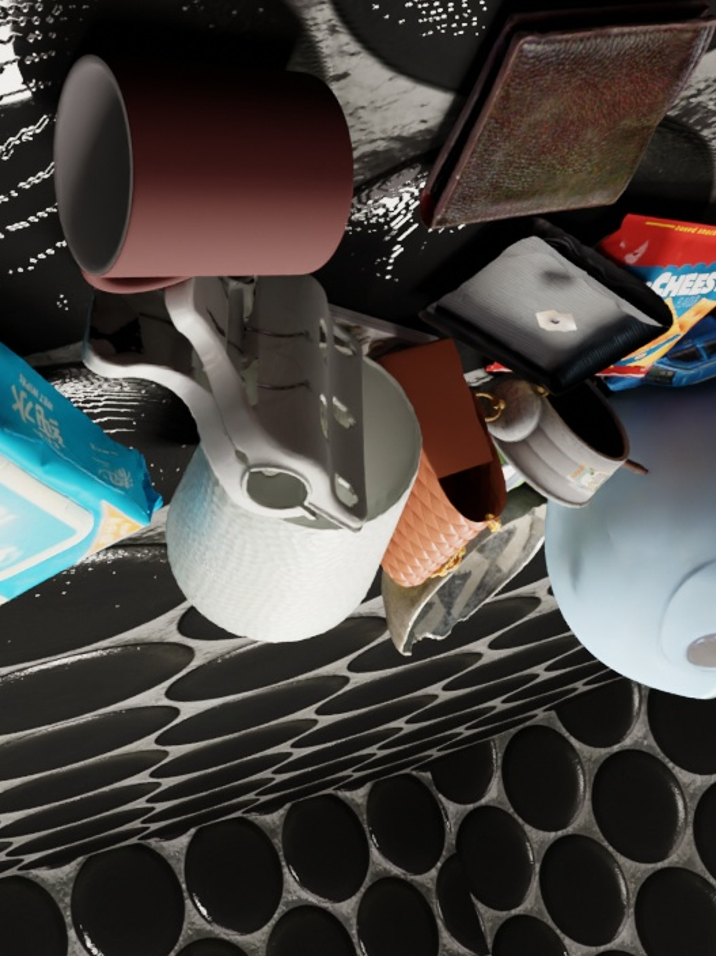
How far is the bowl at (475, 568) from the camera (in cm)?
102.4
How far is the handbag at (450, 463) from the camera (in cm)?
76.3
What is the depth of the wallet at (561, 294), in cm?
67.7
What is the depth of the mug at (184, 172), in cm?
45.3
